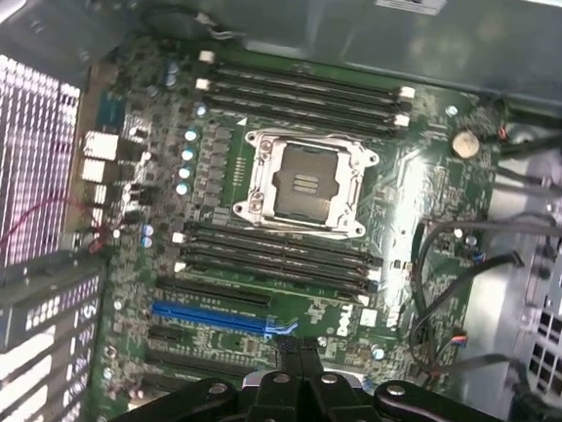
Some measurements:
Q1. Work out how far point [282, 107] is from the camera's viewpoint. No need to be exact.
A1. 30cm

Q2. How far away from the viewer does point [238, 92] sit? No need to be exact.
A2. 29cm

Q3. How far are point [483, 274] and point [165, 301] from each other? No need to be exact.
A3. 26cm

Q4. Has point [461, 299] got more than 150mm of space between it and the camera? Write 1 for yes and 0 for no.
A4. 1

